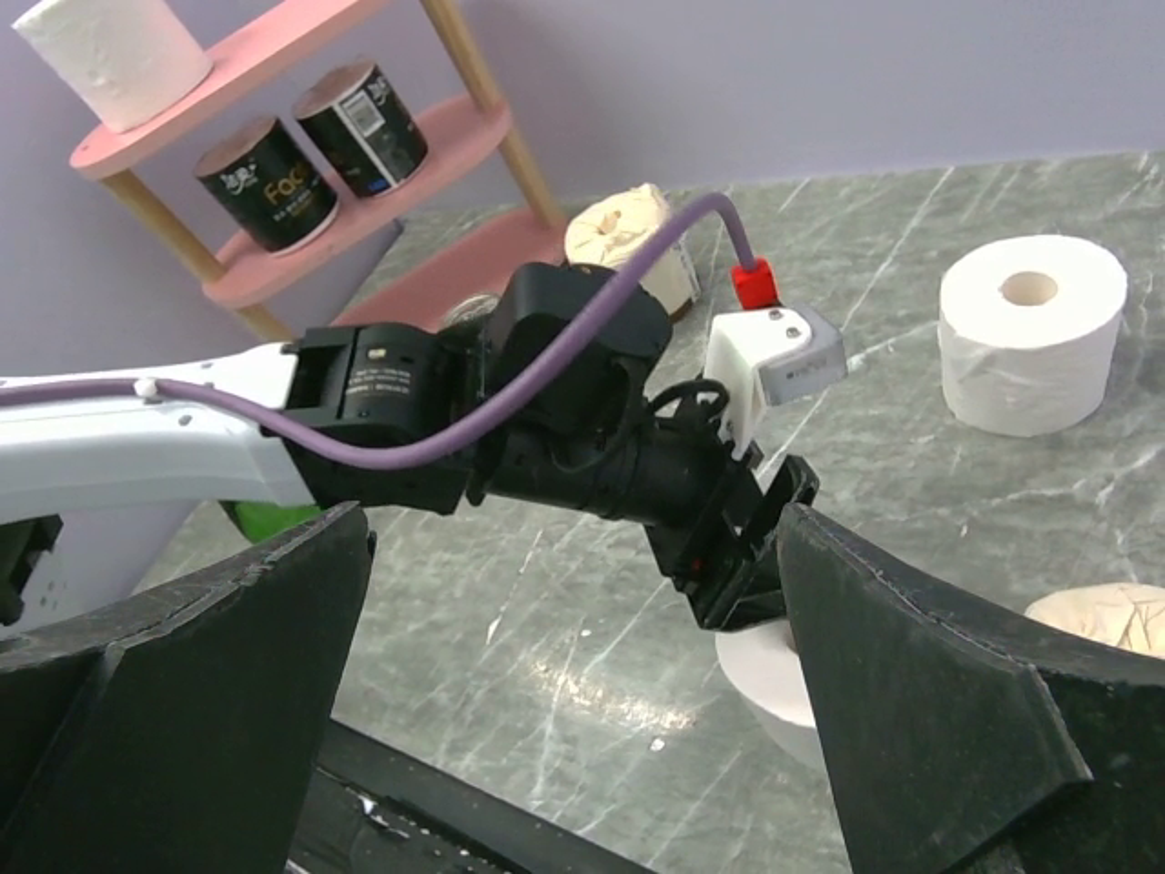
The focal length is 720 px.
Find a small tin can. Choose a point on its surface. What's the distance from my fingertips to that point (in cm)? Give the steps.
Where the fingertips would meet: pixel (570, 522), depth ≈ 14.9 cm
Small tin can: pixel (354, 117), depth ≈ 69.2 cm
Ahead = object depth − fingertip depth = 69.2 − 14.9 = 54.3 cm
Right of the fingertips ≈ -23.1 cm
Down from the fingertips ≈ -32.6 cm
Total distance = √(ahead² + right² + down²) = √(54.3² + (-23.1)² + (-32.6)²) = 67.4 cm
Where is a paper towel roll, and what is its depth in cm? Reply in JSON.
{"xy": [128, 55], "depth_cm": 60.7}
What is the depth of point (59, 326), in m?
0.77
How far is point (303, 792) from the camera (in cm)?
11.7
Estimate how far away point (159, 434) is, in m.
0.30
